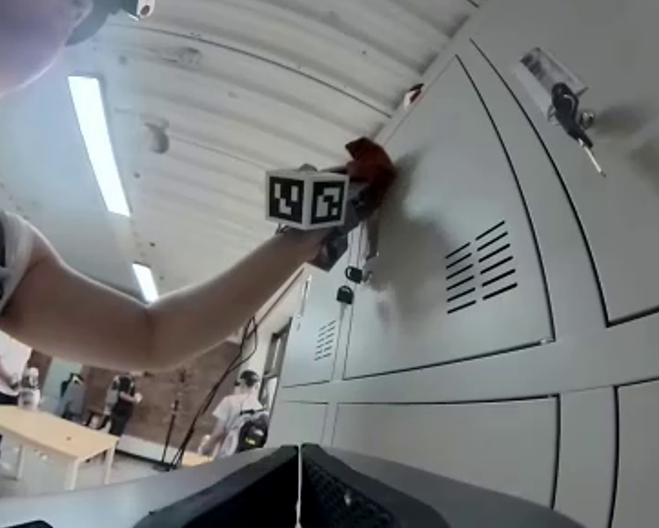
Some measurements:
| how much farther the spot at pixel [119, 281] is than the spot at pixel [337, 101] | 8 feet |
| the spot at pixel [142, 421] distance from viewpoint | 11 feet |
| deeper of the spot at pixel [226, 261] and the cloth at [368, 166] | The spot at pixel [226, 261] |
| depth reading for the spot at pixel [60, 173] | 6 feet |
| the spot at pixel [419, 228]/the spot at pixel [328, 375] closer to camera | The spot at pixel [419, 228] |
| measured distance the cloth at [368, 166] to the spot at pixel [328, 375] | 1 foot |
